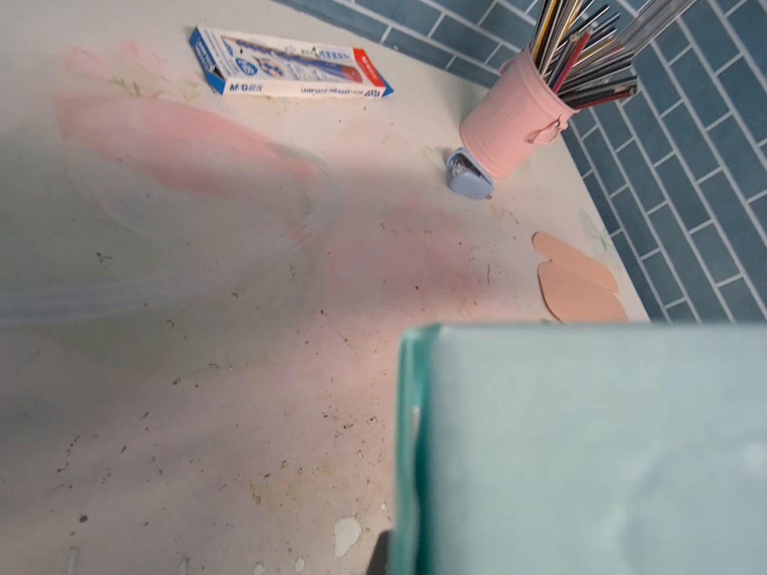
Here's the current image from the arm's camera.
measured depth of the small blue sharpener	0.448 m
est. length of the box at pixel column 251, row 64	0.190 m
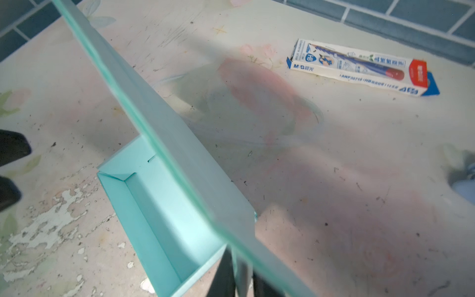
measured depth of the box at pixel column 342, row 63	0.248 m
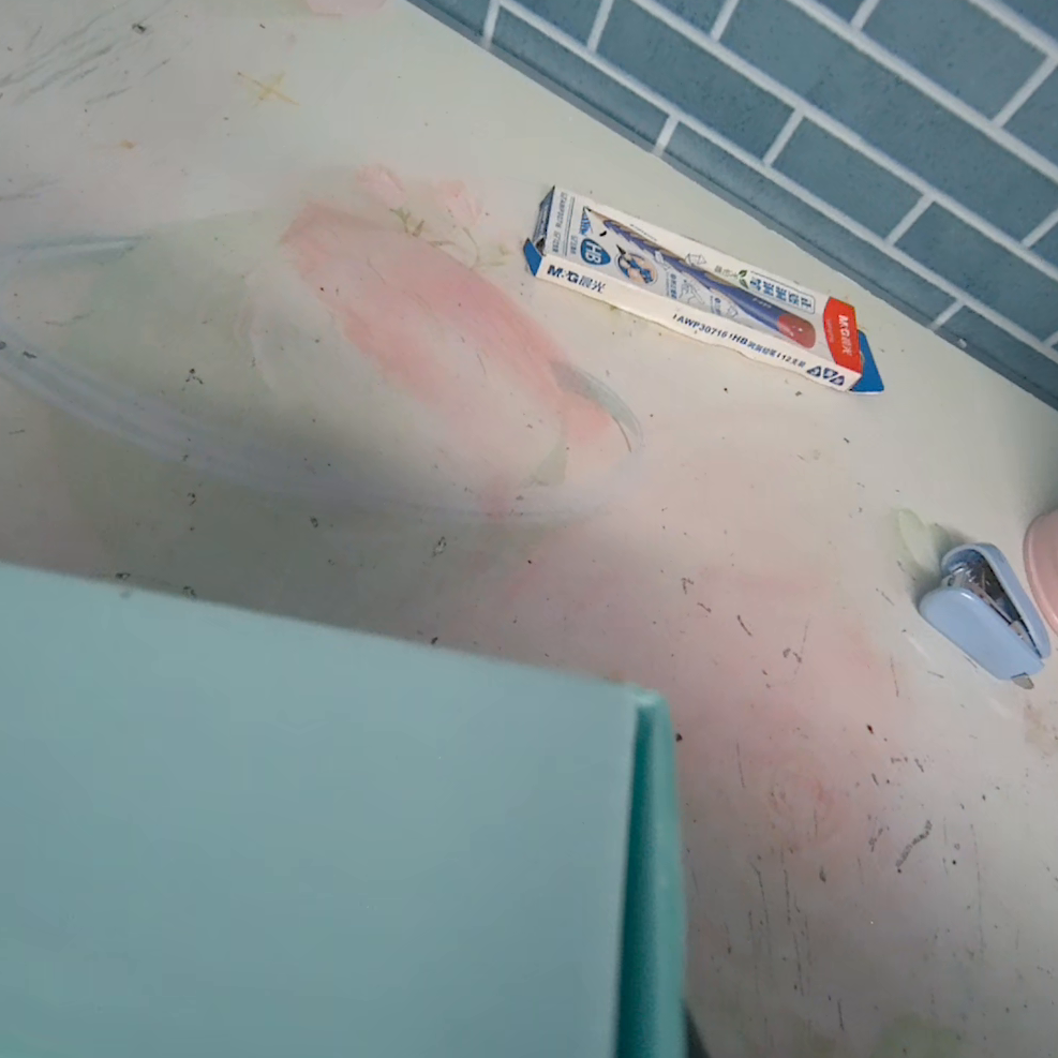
measured depth of the pencil carton	0.364 m
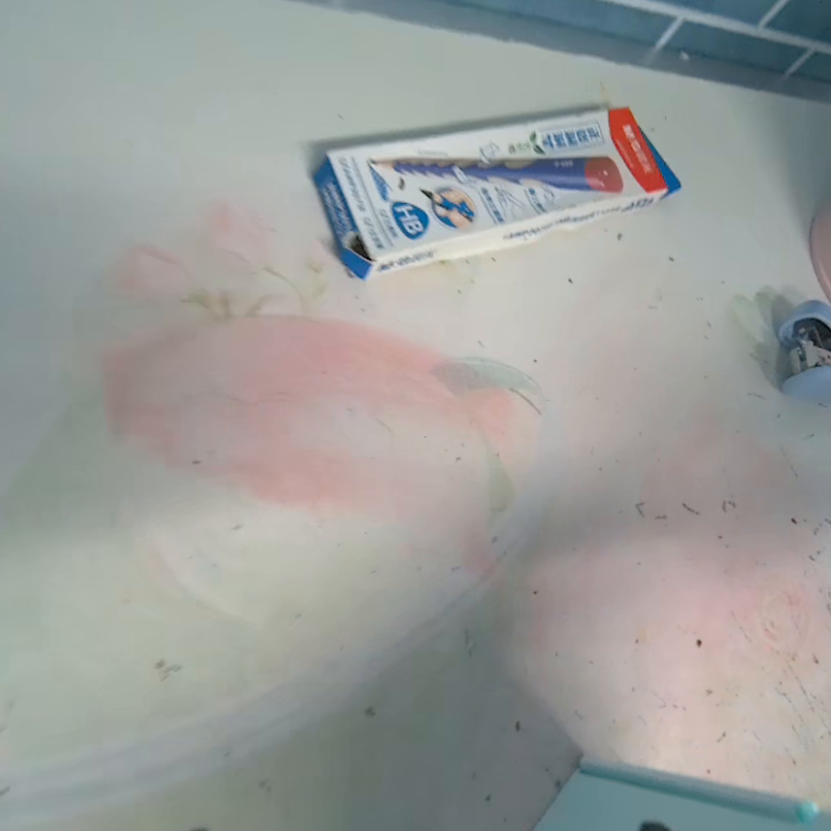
measured depth of the box at pixel column 460, row 193	0.297 m
